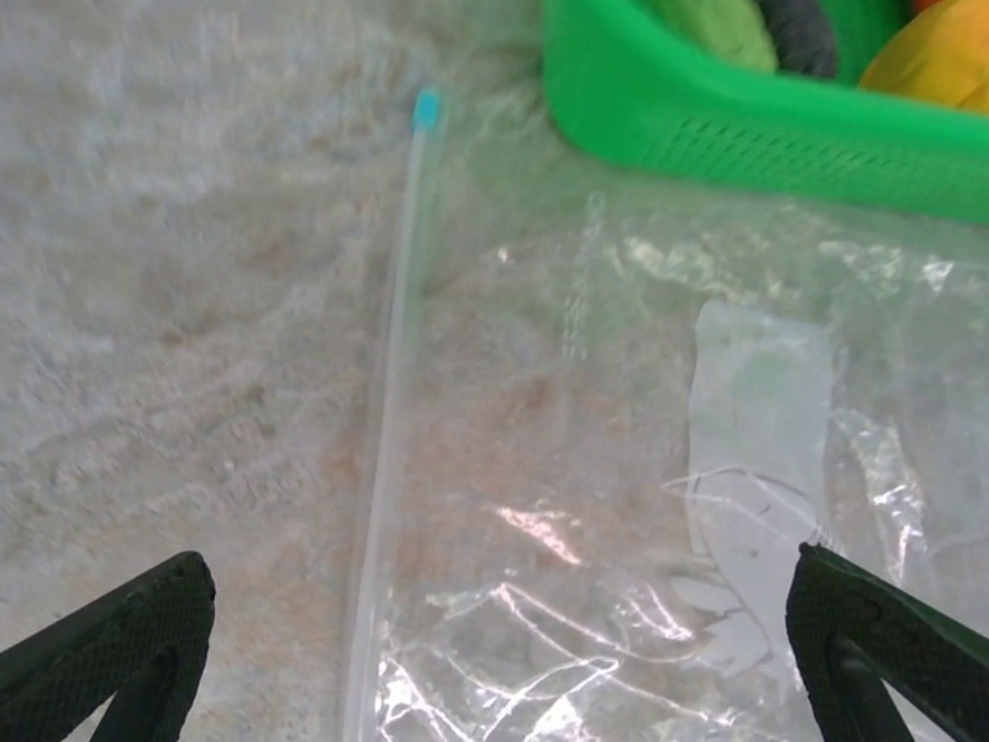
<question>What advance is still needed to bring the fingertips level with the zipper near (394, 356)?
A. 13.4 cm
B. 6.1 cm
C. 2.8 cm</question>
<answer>A</answer>
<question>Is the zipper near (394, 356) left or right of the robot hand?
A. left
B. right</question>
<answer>A</answer>
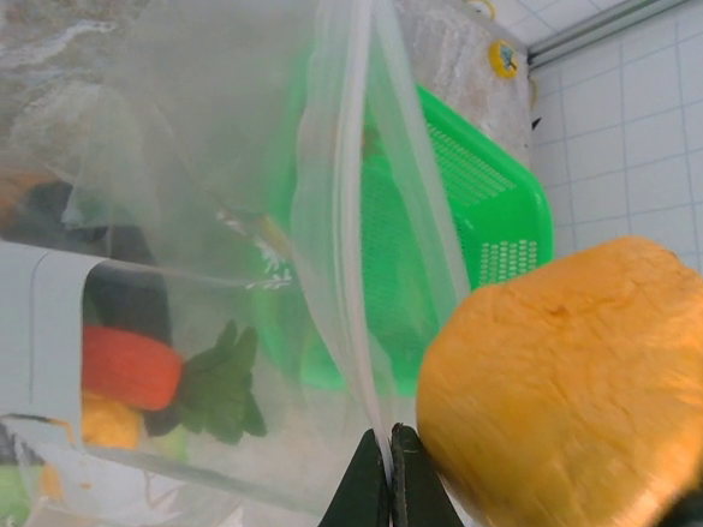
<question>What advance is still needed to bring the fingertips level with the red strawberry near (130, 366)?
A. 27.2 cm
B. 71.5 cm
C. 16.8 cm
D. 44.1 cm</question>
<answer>C</answer>
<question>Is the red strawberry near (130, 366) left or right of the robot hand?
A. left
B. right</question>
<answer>A</answer>
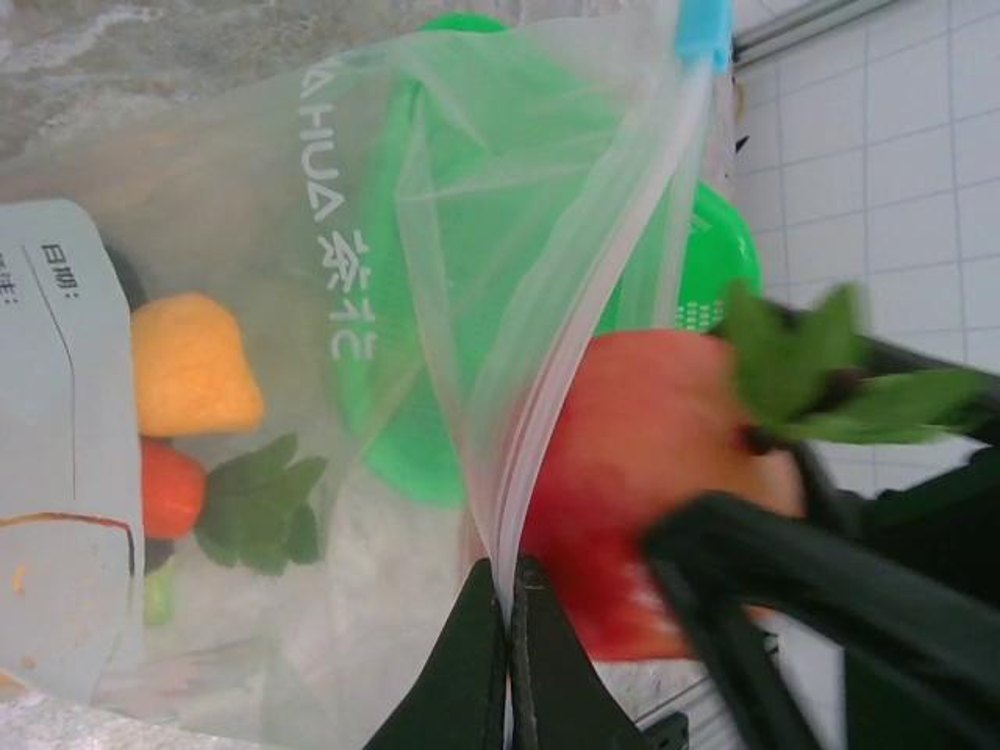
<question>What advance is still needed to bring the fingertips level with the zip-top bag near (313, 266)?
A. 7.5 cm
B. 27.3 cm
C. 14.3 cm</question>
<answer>B</answer>
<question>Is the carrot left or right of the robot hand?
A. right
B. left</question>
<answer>B</answer>
